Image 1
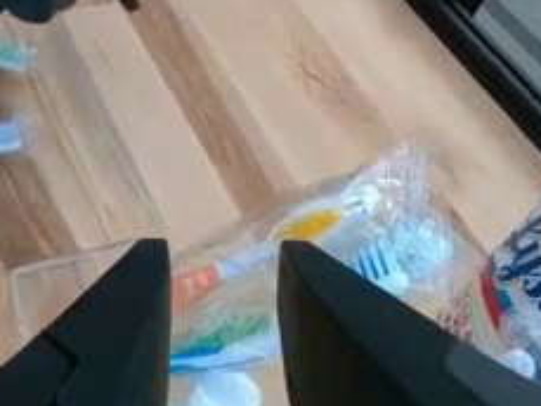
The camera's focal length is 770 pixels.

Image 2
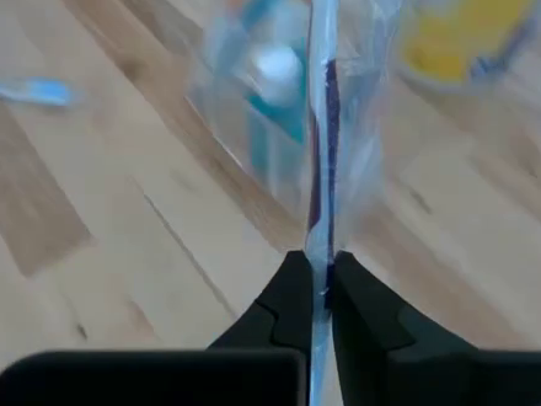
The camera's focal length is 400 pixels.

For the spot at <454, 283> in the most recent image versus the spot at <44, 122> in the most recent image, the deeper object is the spot at <44, 122> in the most recent image.
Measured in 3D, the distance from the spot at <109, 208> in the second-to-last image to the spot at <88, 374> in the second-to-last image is 13 in.
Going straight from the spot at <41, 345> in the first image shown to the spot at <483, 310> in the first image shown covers 10 in.
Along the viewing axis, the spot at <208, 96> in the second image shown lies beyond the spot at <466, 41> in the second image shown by 2 in.
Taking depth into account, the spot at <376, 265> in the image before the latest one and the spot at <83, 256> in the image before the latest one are 8 in apart.
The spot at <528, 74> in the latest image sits 13 in from the camera.
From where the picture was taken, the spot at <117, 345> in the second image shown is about 9 in away.
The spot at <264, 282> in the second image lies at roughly 10 in from the camera.
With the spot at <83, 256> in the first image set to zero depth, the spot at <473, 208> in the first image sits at 4 in.
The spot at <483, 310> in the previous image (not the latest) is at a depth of 12 in.
